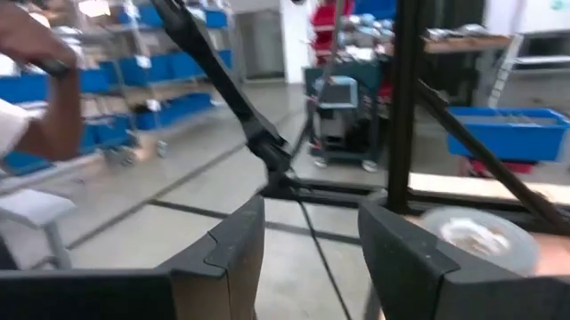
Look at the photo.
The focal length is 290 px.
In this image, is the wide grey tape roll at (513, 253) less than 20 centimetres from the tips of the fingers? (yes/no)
no
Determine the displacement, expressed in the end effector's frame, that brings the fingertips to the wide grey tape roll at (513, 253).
26.1 centimetres right, 16.8 centimetres down and 18.6 centimetres forward
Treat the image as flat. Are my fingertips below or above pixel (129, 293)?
above
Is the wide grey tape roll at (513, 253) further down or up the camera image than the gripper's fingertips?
down
